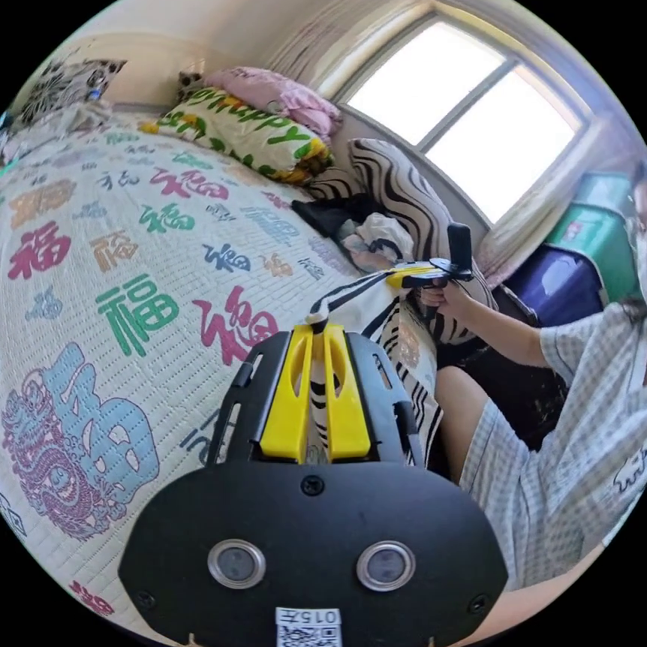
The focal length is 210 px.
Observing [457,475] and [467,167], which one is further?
[467,167]

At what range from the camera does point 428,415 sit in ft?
1.331

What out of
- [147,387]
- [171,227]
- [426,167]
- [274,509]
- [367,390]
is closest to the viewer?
[274,509]

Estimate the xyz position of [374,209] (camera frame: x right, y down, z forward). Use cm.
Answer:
(20.3, -44.9, 75.3)

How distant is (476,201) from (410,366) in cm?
131.1

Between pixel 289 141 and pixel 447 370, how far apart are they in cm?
109.2

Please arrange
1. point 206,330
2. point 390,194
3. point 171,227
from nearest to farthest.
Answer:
1. point 206,330
2. point 171,227
3. point 390,194

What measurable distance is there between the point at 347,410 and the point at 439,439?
0.628 meters

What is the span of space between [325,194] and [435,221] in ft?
1.807

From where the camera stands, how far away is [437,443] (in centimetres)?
50.7

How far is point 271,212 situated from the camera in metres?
0.568

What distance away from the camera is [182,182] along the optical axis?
398 millimetres

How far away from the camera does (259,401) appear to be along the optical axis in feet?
0.245

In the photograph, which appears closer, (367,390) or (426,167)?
(367,390)

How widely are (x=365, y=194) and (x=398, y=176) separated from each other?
16.8 cm

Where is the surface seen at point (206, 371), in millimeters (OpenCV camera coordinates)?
(-139, 58, 223)

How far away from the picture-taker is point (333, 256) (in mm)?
633

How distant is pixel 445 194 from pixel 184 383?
142.9cm

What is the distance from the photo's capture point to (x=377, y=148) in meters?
0.778

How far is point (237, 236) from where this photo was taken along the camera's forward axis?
15.88 inches

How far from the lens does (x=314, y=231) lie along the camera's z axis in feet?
2.186

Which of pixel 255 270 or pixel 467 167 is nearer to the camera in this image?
pixel 255 270

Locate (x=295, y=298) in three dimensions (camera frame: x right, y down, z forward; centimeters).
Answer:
(-5.3, -4.8, 39.7)
